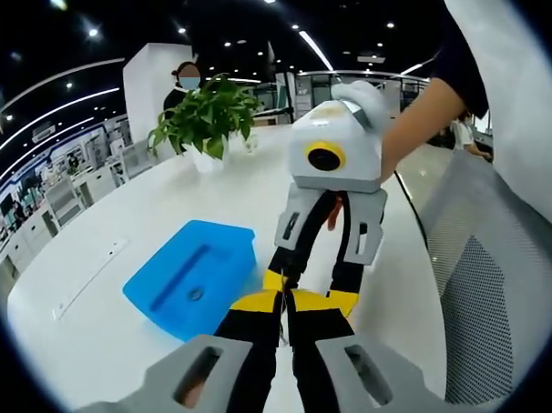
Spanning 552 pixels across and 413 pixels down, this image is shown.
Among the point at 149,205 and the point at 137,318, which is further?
the point at 149,205

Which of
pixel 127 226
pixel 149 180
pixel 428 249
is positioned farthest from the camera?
pixel 149 180

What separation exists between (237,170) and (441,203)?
0.595 m

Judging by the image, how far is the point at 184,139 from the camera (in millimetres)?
504

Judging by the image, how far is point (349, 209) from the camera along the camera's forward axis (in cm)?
14.8

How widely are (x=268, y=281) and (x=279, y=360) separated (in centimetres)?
9.0

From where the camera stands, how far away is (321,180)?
0.149 metres

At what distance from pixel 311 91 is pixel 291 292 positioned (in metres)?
6.075

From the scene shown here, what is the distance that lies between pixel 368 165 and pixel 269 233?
0.234m

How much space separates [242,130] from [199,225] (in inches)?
16.88

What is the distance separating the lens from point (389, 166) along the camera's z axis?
0.178 m

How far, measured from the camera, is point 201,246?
0.300m

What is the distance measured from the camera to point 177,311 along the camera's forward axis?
197mm

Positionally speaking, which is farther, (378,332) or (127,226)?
(127,226)

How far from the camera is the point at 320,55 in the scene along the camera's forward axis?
404.3 cm

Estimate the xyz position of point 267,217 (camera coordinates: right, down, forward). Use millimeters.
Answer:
(-17, 22, 372)

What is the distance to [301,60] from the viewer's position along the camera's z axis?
438.4 centimetres

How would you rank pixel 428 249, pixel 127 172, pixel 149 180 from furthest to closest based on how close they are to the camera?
pixel 127 172 > pixel 149 180 > pixel 428 249

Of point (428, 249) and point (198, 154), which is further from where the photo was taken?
point (198, 154)

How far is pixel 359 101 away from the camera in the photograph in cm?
11.4

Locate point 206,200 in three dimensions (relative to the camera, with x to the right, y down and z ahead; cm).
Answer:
(-17.8, -1.5, 47.0)

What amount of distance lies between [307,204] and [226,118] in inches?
19.18

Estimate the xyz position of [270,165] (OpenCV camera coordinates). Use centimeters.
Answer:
(-2.1, -14.2, 65.1)
